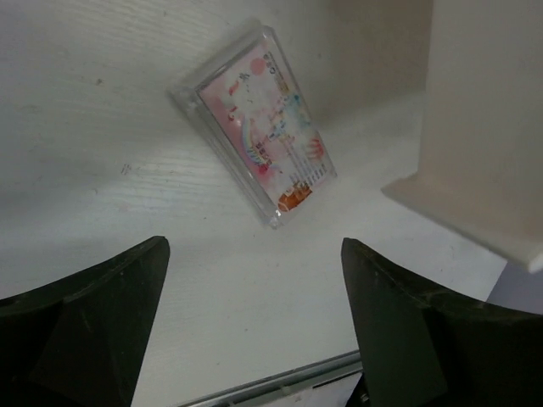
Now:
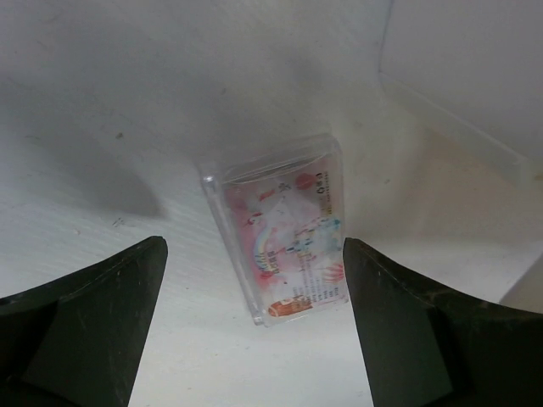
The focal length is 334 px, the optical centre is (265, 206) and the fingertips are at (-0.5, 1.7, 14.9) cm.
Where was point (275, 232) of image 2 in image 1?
[254, 122]
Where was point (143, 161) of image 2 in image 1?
[125, 98]
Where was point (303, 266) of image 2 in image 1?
[288, 150]
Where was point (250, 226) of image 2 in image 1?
[232, 123]
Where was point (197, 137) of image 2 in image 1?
[159, 60]
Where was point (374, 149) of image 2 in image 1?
[297, 28]
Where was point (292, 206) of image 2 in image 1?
[257, 92]
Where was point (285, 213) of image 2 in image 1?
[254, 101]
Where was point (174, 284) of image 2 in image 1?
[193, 219]
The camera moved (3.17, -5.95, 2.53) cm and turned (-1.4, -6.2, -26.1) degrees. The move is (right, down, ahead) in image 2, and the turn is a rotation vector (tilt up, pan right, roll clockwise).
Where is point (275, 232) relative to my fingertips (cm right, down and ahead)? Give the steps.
Match in image 1: (254, 122)
Lens distortion: small
Corrected for the turn = (254, 122) rotated by (1.4, 6.2, 26.1) degrees = (330, 125)
Parallax in y = 125 − 232 = -107 px
Pixels from centre = 125 − 206 = -81 px
Depth = (focal length × move down − pixels from centre × move ahead) ÷ parallax = (334 × (-5.95) − (-81) × 2.53) ÷ (-107) = (-1987.3 − (-204.93)) ÷ (-107) = -1782.37 ÷ (-107) = 16.7 cm
Right of the camera = (x − centre x) × depth ÷ focal length = (275 − 265) × 16.7 ÷ 334 = 0.5 cm
Down from the camera = (y − centre y) × depth ÷ focal length = (232 − 206) × 16.7 ÷ 334 = 1.3 cm
From the fingertips = (right, down, depth) − fingertips = (0.5, 1.3, 16.7) − (-0.5, 1.7, 14.9) = (1.0, -0.4, 1.8) cm
If I closed now, would that point be between the fingertips? maybe
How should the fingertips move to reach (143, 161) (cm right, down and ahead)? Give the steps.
Match in image 1: (125, 98)
Lens distortion: small
Corrected for the turn = (125, 98) rotated by (1.4, 6.2, 26.1) degrees = (225, 51)
Parallax in y = 51 − 161 = -110 px
Pixels from centre = 51 − 206 = -155 px
Depth = (focal length × move down − pixels from centre × move ahead) ÷ parallax = (334 × (-5.95) − (-155) × 2.53) ÷ (-110) = (-1987.3 − (-392.15)) ÷ (-110) = -1595.15 ÷ (-110) = 14.5 cm
Right of the camera = (x − centre x) × depth ÷ focal length = (143 − 265) × 14.5 ÷ 334 = -5.3 cm
Down from the camera = (y − centre y) × depth ÷ focal length = (161 − 206) × 14.5 ÷ 334 = -2.0 cm
From the fingertips = (right, down, depth) − fingertips = (-5.3, -2.0, 14.5) − (-0.5, 1.7, 14.9) = (-4.8, -3.7, -0.4) cm
If I closed now, would that point be between the fingertips? no
